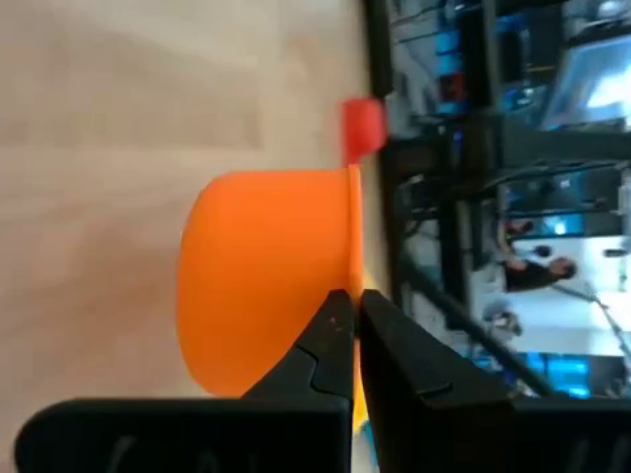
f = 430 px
| camera proximity pixel (5, 382) vs pixel (150, 292) | Pixel (5, 382) |
| direct distance pixel (554, 306)–pixel (187, 174) | 183.5 inches |
| pixel (5, 382) ↔ pixel (284, 22) distance | 11.0 inches |
